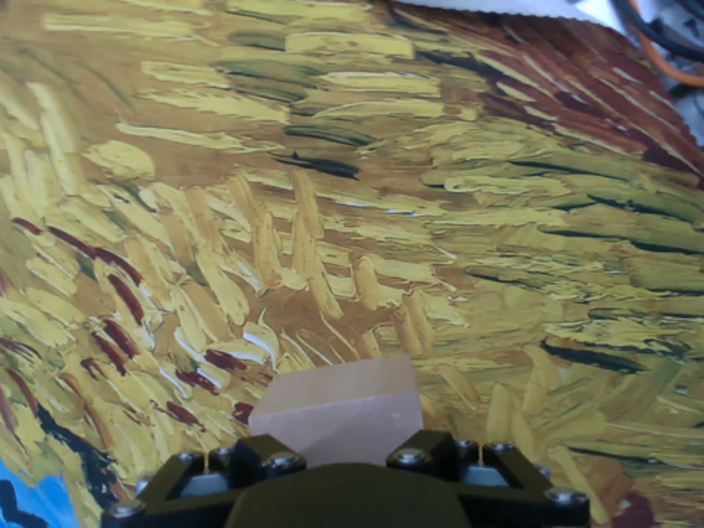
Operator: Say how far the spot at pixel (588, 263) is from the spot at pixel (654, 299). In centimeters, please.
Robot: 4.6
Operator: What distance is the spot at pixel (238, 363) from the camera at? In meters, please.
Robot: 0.394
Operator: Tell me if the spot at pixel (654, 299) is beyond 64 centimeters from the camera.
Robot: no
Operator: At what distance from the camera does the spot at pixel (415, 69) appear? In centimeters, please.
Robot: 38.9
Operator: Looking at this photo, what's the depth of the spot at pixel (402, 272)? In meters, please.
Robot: 0.395
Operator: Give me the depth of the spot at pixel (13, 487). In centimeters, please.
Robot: 39.4
